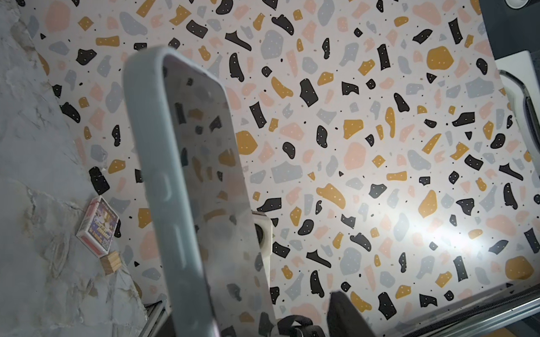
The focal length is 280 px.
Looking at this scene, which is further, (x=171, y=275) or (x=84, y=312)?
(x=84, y=312)

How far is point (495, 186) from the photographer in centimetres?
70.0

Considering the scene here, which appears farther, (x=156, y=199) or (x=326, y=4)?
(x=326, y=4)

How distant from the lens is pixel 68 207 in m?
0.464

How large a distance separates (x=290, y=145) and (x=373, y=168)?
20.4 cm

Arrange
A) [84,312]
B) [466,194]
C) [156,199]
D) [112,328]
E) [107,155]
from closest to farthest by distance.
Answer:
1. [156,199]
2. [84,312]
3. [112,328]
4. [107,155]
5. [466,194]

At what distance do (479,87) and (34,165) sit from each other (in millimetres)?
921

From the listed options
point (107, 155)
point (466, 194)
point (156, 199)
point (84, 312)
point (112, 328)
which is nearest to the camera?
point (156, 199)

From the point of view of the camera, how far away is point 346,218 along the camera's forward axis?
67.6 centimetres

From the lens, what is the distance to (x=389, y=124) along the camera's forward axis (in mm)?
668

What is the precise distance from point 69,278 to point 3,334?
0.377ft

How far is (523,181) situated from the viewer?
2.309 feet

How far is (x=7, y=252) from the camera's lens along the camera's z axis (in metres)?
0.343

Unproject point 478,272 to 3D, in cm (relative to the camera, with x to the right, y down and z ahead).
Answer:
(49.9, 23.0, 70.4)

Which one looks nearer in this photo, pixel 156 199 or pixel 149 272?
pixel 156 199

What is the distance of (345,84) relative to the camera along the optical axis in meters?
0.648

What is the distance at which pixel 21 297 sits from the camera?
1.122 ft

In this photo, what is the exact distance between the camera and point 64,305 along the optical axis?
1.303ft

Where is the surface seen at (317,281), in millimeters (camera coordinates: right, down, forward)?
(110, 247, 680)

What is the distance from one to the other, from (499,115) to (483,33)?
7.37 inches

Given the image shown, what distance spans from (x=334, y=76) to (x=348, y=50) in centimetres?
6.3

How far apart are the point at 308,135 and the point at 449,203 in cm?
37.4

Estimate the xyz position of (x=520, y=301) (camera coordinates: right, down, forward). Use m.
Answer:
(0.570, 0.280, 0.674)
